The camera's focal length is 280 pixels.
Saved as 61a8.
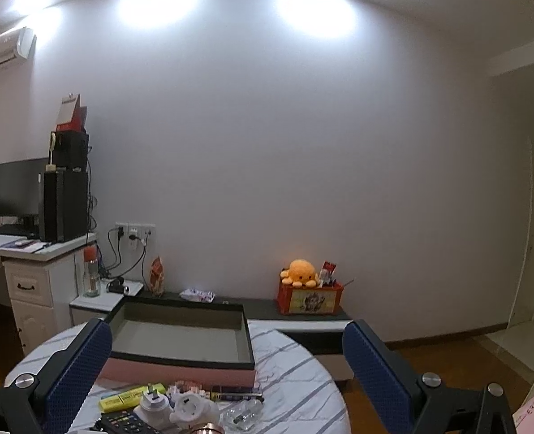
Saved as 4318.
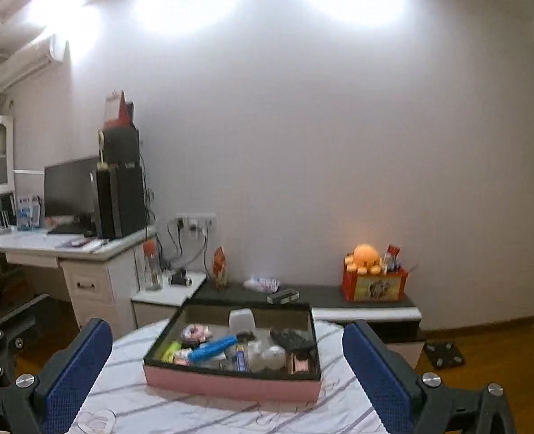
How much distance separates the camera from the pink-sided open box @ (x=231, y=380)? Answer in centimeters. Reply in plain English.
Close to 35.1 centimeters.

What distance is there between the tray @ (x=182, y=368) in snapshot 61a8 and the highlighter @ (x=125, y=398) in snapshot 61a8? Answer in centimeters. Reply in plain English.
About 10.0 centimeters, straight-line.

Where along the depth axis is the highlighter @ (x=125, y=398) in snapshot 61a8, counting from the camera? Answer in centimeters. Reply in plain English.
I'd say 27.9 centimeters.

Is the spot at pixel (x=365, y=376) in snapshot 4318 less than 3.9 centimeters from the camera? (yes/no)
No.

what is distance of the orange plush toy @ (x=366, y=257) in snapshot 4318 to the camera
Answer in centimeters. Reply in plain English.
Roughly 129.8 centimeters.

